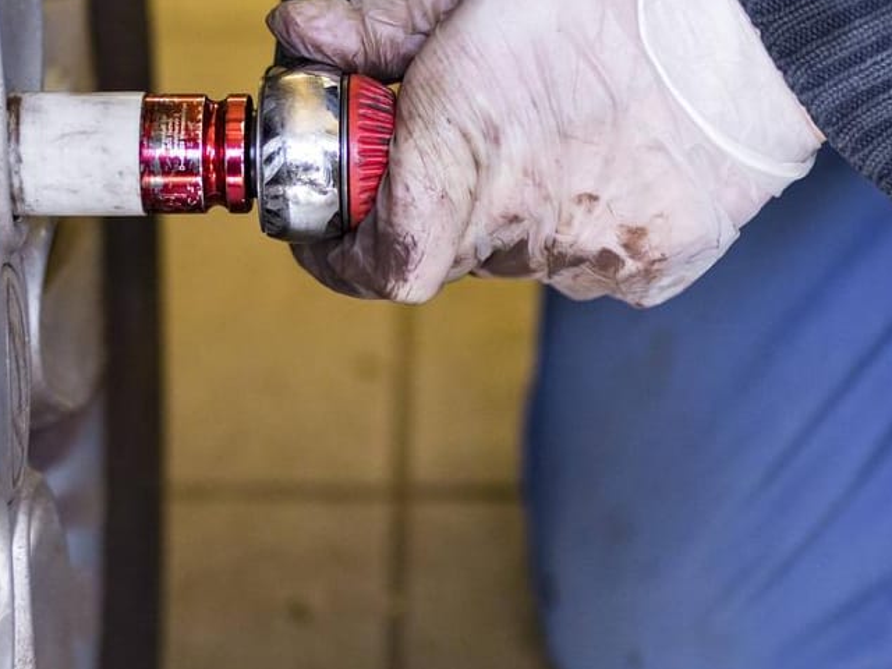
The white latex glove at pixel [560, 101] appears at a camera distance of 77.2 cm.
